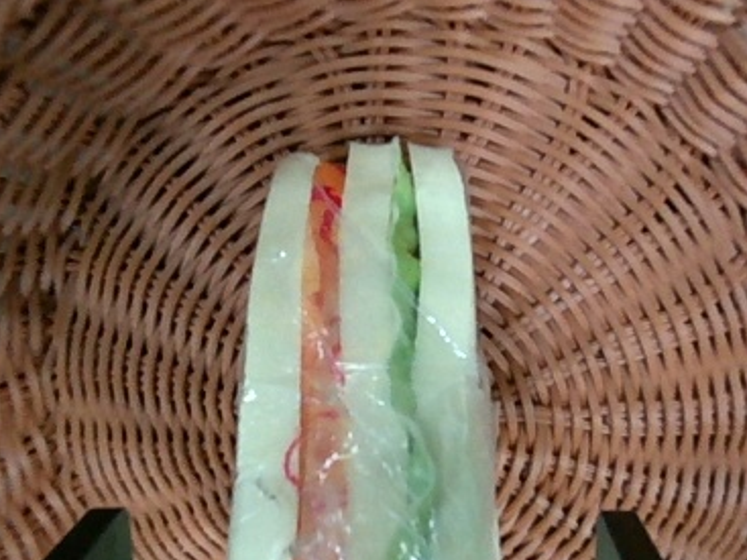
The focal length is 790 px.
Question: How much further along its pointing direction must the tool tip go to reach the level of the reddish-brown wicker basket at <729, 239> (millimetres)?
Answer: 58

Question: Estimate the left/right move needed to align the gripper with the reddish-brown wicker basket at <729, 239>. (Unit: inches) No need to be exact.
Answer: right 4

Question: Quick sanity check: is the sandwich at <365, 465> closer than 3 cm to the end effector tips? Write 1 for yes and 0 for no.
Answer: 1

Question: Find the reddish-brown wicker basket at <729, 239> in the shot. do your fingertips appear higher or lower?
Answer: lower

